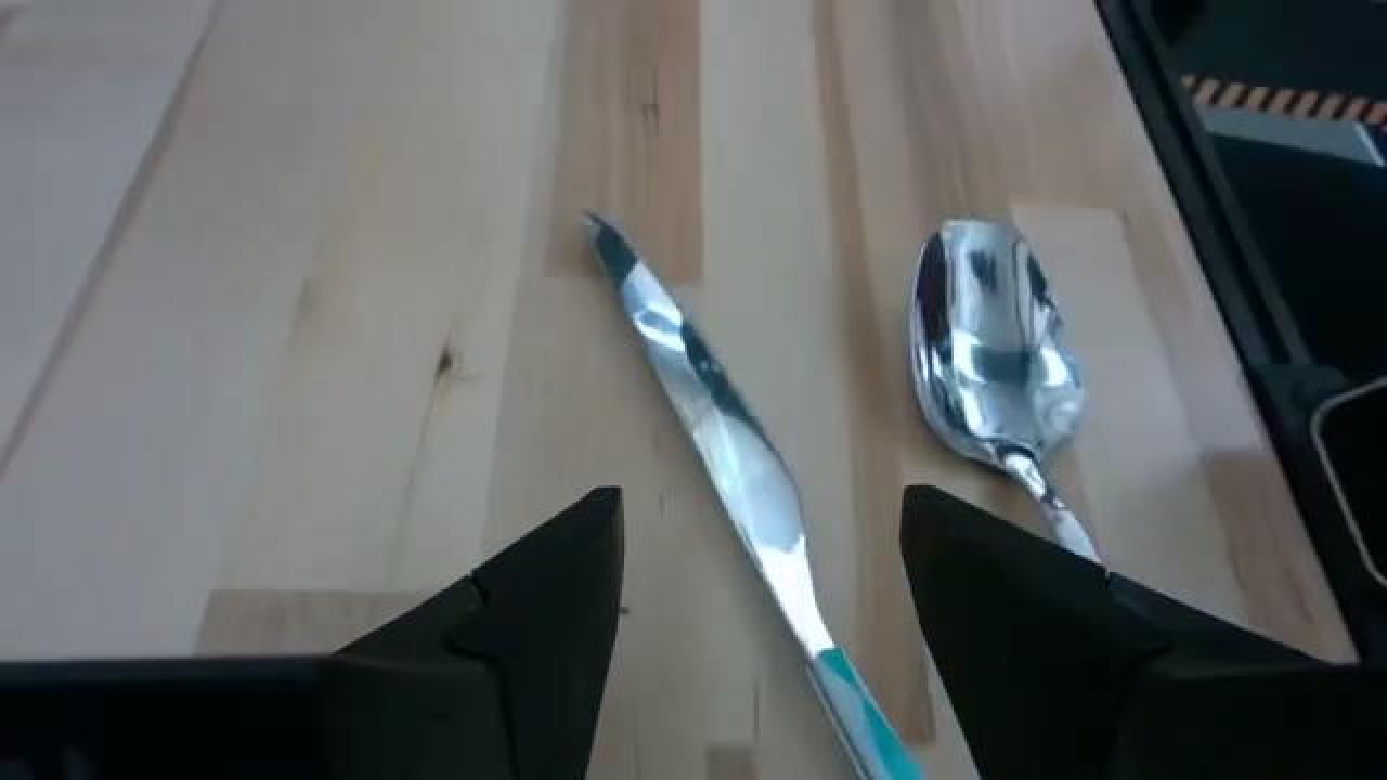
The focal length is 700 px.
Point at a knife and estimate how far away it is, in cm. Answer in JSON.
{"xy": [753, 484], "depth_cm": 14.3}
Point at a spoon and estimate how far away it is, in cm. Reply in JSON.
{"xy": [993, 367], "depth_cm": 15.3}
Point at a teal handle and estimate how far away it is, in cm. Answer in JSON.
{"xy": [839, 681], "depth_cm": 12.9}
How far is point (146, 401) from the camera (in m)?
0.139
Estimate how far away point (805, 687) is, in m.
0.131
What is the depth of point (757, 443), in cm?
14.8
